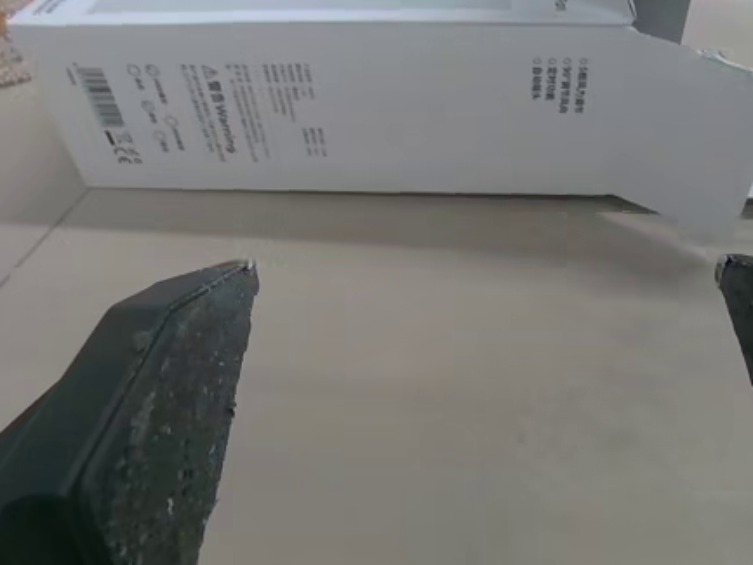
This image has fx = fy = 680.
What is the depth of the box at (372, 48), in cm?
25.7
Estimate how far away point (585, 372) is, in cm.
23.0
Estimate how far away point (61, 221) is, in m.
0.293
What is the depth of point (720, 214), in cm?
28.3
